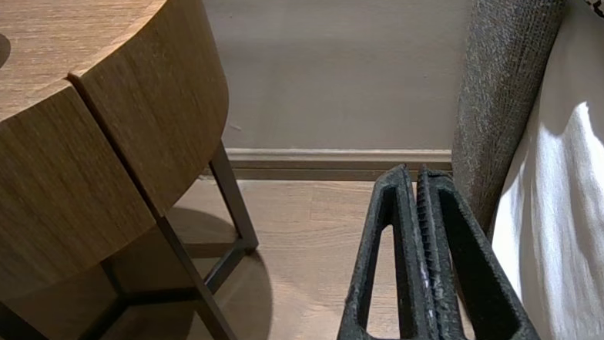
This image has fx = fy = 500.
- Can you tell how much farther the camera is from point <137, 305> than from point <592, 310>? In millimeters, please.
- ~591 millimetres
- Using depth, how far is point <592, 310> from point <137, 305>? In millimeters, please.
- ~767 millimetres
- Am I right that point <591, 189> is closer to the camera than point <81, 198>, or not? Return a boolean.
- true
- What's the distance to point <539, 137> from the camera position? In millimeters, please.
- ~384 millimetres
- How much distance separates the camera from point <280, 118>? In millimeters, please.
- ~851 millimetres
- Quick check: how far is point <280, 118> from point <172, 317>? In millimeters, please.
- ~387 millimetres
